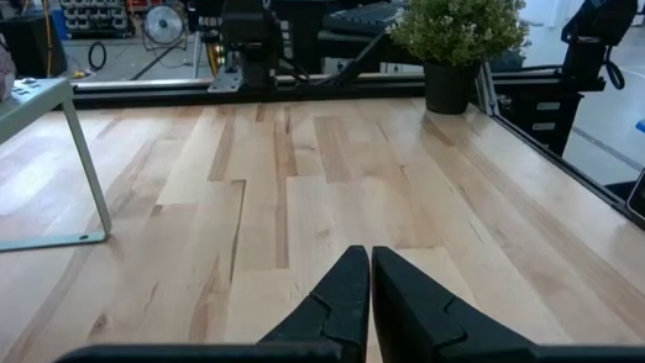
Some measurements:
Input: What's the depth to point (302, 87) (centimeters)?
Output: Close to 69.5 centimeters.
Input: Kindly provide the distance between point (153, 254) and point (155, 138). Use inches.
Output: 10.4 inches
